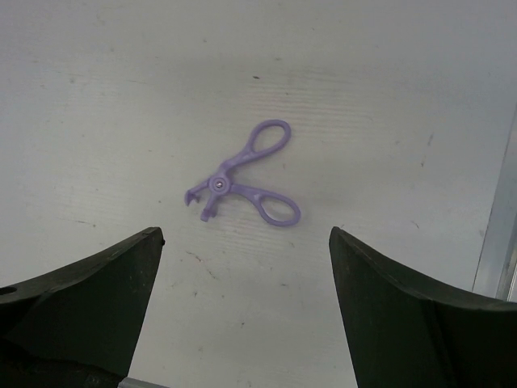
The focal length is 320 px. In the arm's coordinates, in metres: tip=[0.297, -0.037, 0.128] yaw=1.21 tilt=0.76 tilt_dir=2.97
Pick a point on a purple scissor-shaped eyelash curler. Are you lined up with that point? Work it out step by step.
Purple scissor-shaped eyelash curler: pixel (220, 183)
Going straight down, the gripper lands at: (275, 200)
Gap right in the image ~ -0.044 m
Gap up in the image ~ 0.013 m
Image right, in the arm's axes = (cos(yaw), sin(yaw)) = (cos(1.21), sin(1.21)) = (0.353, 0.936)
Image up, in the arm's axes = (-sin(yaw), cos(yaw)) = (-0.936, 0.353)
Move = gap right * image right + gap up * image up = -0.044 * (0.353, 0.936) + 0.013 * (-0.936, 0.353) = (-0.028, -0.037) m
New position = tip + move = (0.297, -0.037) + (-0.028, -0.037) = (0.269, -0.074) m
Length of the move = sqrt((-0.028)**2 + (-0.037)**2) = 0.046 m
Lined up (within 0.02 m)? 0.046 >= 0.02, so no
